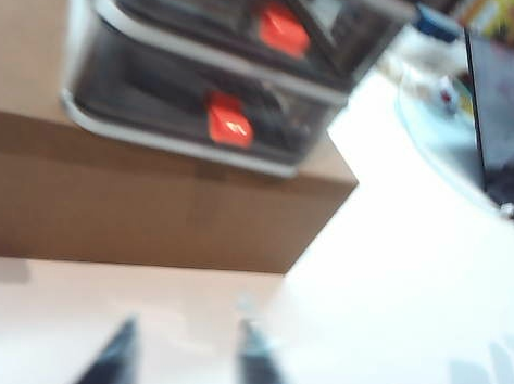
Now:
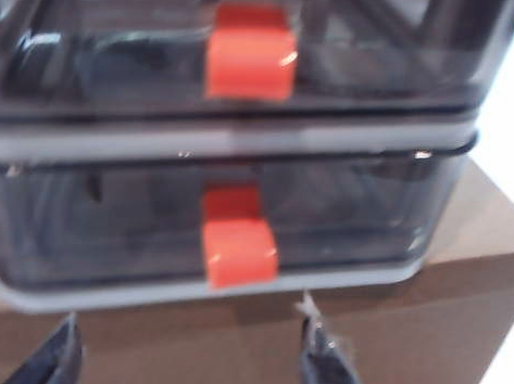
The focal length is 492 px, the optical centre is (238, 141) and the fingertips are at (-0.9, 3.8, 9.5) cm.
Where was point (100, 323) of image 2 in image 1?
[124, 152]
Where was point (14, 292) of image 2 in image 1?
[83, 115]
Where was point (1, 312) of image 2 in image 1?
[73, 126]
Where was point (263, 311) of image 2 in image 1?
[211, 173]
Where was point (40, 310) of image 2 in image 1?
[97, 132]
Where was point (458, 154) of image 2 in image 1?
[335, 112]
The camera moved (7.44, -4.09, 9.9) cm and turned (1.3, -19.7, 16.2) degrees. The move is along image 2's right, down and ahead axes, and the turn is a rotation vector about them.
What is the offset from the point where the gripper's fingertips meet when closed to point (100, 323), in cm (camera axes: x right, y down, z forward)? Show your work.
Match in image 1: (124, 152)
Lens distortion: small
Without the rotation = (124, 152) rotated by (-1.3, 19.7, -16.2) degrees = (302, 170)
Disparity in x = 302 - 100 = 202 px
Pixels from centre = 302 - 238 = 64 px
Depth = (focal length * move right - pixels from centre * move ahead) / disparity = (492 * 7.44 - 64 * 9.9) / 202 = (3660.48 - 633.6) / 202 = 3026.88 / 202 = 15.0 cm
Right of the camera = (x - centre x) * depth / focal length = (100 - 238) * 15.0 / 492 = -4.2 cm
Down from the camera = (y - centre y) * depth / focal length = (323 - 141) * 15.0 / 492 = 5.5 cm
From the fingertips = (right, down, depth) - fingertips = (-4.2, 5.5, 15.0) - (-0.9, 3.8, 9.5) = (-3.3, 1.7, 5.5) cm
Is that point where the fingertips would close? no
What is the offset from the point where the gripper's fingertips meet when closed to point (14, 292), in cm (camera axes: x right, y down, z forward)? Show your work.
Match in image 1: (83, 115)
Lens distortion: small
Without the rotation = (83, 115) rotated by (-1.3, 19.7, -16.2) degrees = (255, 146)
Disparity in x = 255 - 14 = 241 px
Pixels from centre = 255 - 238 = 17 px
Depth = (focal length * move right - pixels from centre * move ahead) / disparity = (492 * 7.44 - 17 * 9.9) / 241 = (3660.48 - 168.3) / 241 = 3492.18 / 241 = 14.5 cm
Right of the camera = (x - centre x) * depth / focal length = (14 - 238) * 14.5 / 492 = -6.6 cm
Down from the camera = (y - centre y) * depth / focal length = (292 - 141) * 14.5 / 492 = 4.5 cm
From the fingertips = (right, down, depth) - fingertips = (-6.6, 4.5, 14.5) - (-0.9, 3.8, 9.5) = (-5.7, 0.7, 5.0) cm
Is that point where the fingertips would close? no
